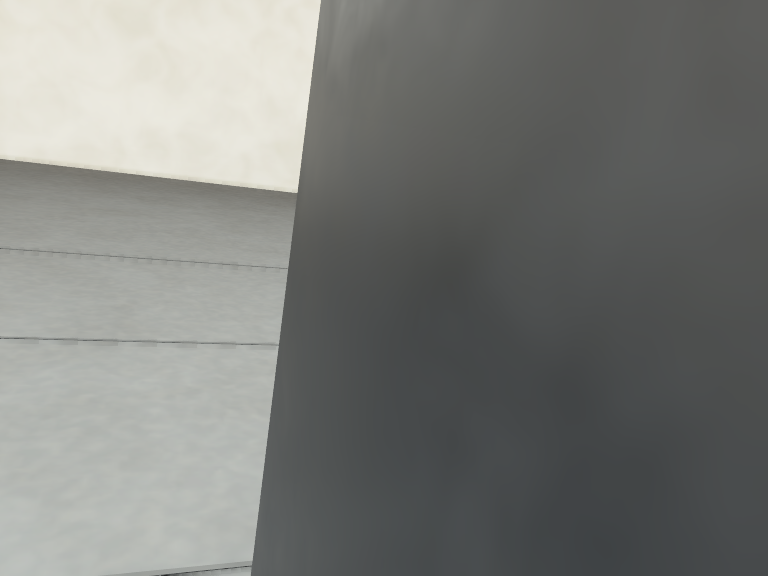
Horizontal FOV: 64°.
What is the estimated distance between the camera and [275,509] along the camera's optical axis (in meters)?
0.448

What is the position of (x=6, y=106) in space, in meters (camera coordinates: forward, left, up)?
(5.126, 3.152, 1.515)

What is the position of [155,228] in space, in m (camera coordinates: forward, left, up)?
(3.602, 1.341, 0.349)

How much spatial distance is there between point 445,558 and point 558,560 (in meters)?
0.062

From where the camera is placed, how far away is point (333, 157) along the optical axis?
1.168 feet

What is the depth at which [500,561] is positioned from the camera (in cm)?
17.0

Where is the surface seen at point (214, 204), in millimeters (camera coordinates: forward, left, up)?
(4722, 1304, 642)

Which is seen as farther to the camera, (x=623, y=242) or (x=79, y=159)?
(x=79, y=159)

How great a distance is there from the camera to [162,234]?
3.484 m

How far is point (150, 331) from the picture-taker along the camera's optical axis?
208.2 cm

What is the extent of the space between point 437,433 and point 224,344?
195.1 cm

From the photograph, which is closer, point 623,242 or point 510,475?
point 623,242

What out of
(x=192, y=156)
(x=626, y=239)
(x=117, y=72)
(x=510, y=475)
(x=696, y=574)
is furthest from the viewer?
(x=192, y=156)

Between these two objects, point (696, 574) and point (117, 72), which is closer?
point (696, 574)

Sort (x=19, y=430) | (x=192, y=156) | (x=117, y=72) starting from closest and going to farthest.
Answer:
1. (x=19, y=430)
2. (x=117, y=72)
3. (x=192, y=156)

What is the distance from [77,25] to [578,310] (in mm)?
6028

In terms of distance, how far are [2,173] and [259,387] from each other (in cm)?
386.9

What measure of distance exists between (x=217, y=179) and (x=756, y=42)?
6.057m

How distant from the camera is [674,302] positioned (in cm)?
11.9

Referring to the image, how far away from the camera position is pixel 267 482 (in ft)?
1.578

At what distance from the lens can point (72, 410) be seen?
4.974ft

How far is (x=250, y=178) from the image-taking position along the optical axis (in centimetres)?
594.6

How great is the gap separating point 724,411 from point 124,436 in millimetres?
1528
